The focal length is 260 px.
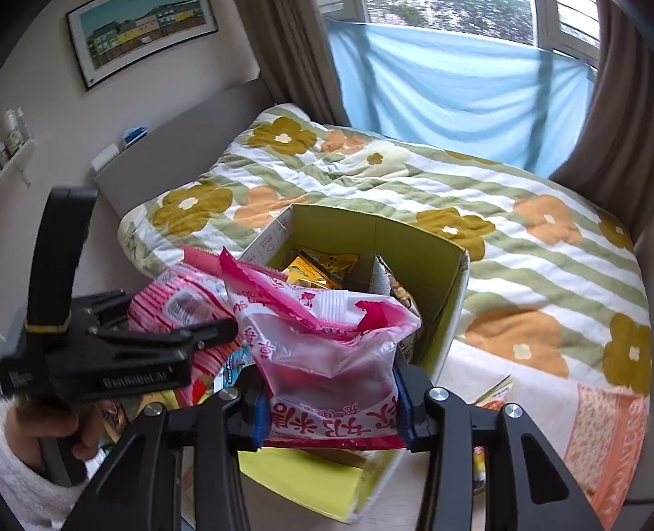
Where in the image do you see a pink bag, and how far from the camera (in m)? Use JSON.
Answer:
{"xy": [325, 362], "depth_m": 0.085}

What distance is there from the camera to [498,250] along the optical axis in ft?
2.041

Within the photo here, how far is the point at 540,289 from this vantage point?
1.666 feet

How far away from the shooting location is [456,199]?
0.795 metres

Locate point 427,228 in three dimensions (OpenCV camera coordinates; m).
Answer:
(0.293, -0.111, 0.724)

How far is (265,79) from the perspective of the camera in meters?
1.214

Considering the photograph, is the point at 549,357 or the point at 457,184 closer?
the point at 549,357

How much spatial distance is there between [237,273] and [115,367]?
83 millimetres

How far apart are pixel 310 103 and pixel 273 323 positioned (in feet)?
4.937

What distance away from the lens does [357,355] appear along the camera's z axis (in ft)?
0.276

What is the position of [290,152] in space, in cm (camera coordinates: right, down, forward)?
(-15.6, -48.6, 104.5)

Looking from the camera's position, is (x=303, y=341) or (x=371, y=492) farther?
(x=371, y=492)

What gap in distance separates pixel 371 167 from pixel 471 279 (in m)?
0.592

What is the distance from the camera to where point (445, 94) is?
39.39 inches

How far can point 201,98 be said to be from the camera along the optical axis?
1042 millimetres

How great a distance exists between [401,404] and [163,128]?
1.310 meters

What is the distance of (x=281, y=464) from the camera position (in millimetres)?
205

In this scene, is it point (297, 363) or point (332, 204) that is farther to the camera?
point (332, 204)
